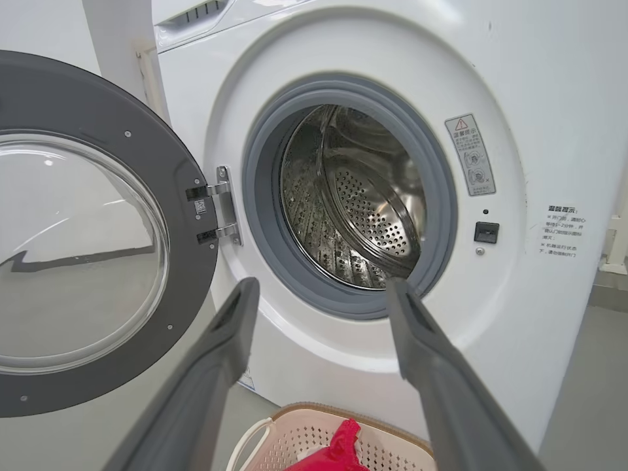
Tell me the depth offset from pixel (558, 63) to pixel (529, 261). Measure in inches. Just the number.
2.1

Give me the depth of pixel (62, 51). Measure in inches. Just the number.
48.2

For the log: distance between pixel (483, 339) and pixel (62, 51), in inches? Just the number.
65.1

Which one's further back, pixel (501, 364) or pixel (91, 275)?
pixel (91, 275)

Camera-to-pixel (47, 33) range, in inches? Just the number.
47.2

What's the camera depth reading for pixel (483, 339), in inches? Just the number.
14.2

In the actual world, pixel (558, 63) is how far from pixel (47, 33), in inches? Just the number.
64.4

